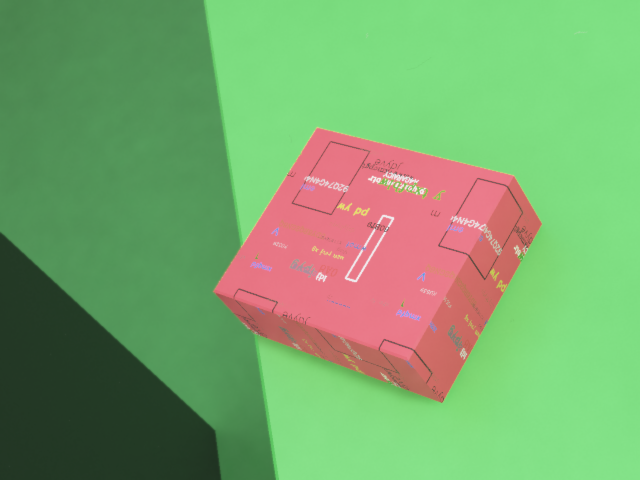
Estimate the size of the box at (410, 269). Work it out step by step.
Real span ≈ 9.8 cm
Edge pixels: (275, 193), (491, 314)
Span in the image = √((491 - 275)² + (314 - 193)²) = 248 px
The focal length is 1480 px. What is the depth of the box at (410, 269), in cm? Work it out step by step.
Distance = focal length × real span / span in the image = 1480 × 9.8 / 248 = 58.5 cm
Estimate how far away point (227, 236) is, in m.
1.655
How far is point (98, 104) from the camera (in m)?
1.883
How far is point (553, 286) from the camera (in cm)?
53.6
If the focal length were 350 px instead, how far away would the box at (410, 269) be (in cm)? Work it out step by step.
Distance = focal length × real span / span in the image = 350 × 9.8 / 248 = 13.8 cm
